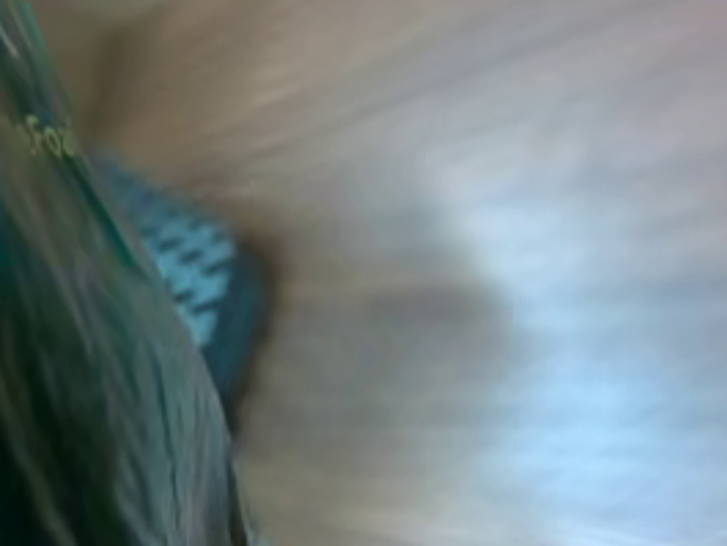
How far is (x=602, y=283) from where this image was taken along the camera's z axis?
490 millimetres

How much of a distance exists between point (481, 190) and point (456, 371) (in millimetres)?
113

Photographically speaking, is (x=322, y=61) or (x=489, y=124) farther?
(x=322, y=61)

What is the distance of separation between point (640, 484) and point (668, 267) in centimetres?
10.5

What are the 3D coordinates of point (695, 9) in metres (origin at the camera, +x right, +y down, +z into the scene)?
(0.164, -0.134, 0.514)

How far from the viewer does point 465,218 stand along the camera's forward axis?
570 millimetres

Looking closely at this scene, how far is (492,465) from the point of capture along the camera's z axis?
49.3 cm

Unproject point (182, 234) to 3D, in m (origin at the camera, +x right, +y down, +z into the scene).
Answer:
(-0.128, -0.027, 0.619)

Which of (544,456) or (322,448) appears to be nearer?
(544,456)

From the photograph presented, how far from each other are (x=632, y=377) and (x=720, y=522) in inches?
3.04

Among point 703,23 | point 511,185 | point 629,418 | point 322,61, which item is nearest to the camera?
point 629,418

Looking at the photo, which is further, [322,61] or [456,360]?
[322,61]

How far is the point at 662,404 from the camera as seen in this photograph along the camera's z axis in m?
0.45

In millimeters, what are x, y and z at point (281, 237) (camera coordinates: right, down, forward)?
(-65, -27, 689)

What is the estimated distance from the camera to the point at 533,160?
550mm

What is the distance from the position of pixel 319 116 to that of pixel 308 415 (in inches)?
9.50

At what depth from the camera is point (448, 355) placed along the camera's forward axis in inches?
21.24

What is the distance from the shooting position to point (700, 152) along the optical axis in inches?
18.94

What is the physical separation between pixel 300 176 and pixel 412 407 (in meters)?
0.23

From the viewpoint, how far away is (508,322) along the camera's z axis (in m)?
0.52

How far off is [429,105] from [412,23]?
0.08 metres

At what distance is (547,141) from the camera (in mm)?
547

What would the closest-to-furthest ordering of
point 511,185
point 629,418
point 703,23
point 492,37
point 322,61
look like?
point 629,418, point 703,23, point 511,185, point 492,37, point 322,61
